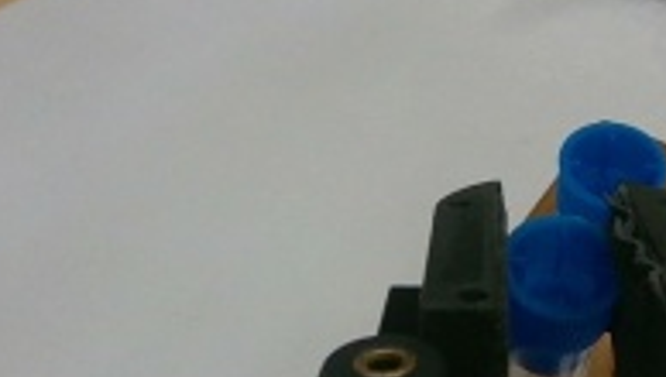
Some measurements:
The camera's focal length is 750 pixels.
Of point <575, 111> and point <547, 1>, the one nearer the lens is point <575, 111>.
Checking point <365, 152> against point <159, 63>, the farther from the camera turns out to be point <159, 63>.
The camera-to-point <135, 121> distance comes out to 31.9 centimeters.
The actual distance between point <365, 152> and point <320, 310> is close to 7.5 centimeters.
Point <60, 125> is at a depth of 32.2 centimeters.
